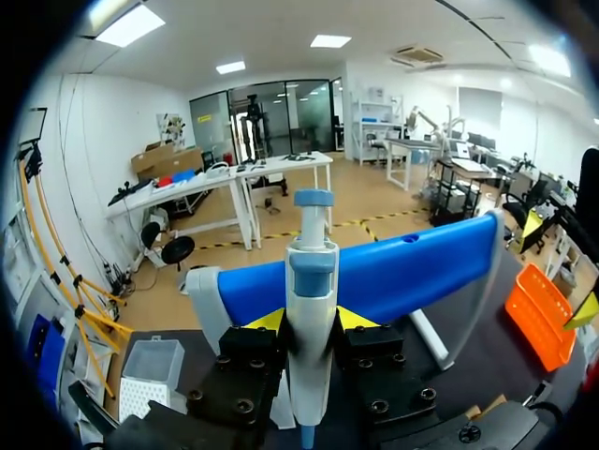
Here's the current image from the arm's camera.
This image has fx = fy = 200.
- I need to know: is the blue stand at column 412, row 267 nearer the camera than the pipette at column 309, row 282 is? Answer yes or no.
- No.
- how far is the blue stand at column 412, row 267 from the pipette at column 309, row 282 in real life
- Approx. 0.09 meters.
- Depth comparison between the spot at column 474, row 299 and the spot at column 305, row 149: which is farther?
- The spot at column 305, row 149.
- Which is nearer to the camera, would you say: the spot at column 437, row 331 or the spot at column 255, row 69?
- The spot at column 437, row 331.
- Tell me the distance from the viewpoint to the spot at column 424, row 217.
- Approx. 2.12 meters.
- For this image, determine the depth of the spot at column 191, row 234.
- Approx. 2.21 meters.
